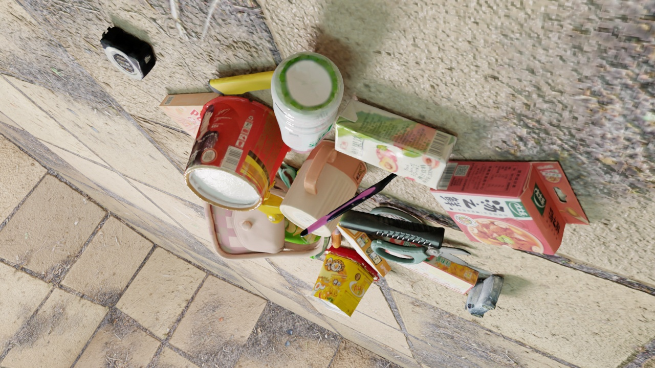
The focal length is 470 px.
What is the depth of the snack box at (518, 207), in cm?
50.4
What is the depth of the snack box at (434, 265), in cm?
81.5
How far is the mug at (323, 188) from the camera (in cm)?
61.9
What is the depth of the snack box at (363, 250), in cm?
86.4
